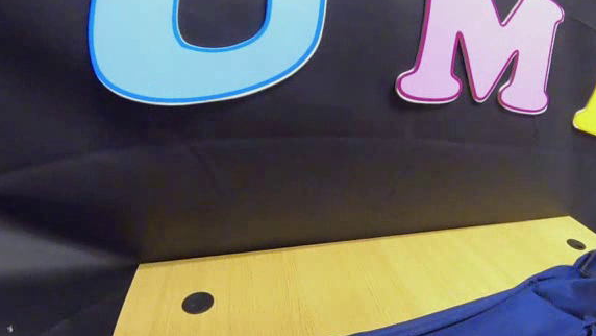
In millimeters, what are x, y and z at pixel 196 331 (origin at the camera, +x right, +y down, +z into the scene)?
(-158, 256, 414)

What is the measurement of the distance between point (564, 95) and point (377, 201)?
45.8 centimetres

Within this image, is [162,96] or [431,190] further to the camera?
[431,190]

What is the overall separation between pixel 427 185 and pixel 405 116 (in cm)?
16.7

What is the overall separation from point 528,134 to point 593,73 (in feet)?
0.772

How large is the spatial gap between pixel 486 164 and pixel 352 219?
288mm

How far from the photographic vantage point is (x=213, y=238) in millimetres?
569

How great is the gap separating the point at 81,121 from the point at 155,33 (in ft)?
0.556

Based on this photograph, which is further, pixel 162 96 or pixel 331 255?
pixel 331 255

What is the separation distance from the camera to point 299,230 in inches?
23.18

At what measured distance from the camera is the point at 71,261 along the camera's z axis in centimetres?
49.0

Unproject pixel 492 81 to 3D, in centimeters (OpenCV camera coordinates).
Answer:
(30.1, -18.1, 46.8)

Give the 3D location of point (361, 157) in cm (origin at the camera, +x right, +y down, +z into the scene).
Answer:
(9.8, -2.1, 52.4)

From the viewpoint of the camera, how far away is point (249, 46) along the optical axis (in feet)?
1.289

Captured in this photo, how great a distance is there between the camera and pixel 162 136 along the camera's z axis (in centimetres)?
44.6

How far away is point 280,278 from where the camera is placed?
0.531 meters

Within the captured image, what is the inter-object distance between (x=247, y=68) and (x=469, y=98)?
1.122 feet

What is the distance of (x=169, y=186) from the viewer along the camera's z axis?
1.617 ft

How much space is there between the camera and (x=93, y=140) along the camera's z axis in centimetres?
42.1

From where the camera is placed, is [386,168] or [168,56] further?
[386,168]

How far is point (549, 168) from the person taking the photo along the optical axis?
1.964 ft
